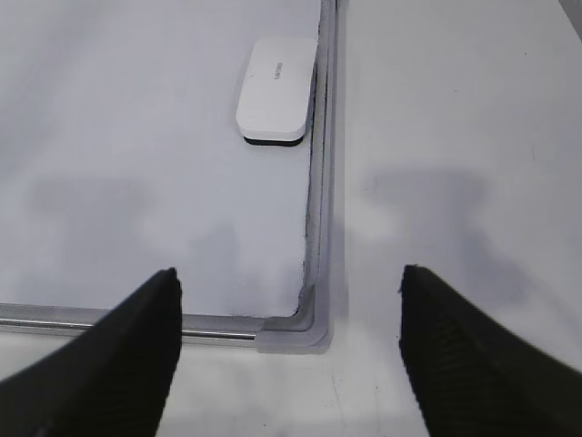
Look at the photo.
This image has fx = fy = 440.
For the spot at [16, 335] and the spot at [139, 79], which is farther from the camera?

spot at [139, 79]

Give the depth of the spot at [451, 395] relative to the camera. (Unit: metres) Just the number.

0.090

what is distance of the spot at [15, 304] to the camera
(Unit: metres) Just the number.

0.314

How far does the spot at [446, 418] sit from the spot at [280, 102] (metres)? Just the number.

0.326

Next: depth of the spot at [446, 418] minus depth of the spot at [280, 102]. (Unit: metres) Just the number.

-0.296

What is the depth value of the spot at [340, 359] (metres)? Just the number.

0.293

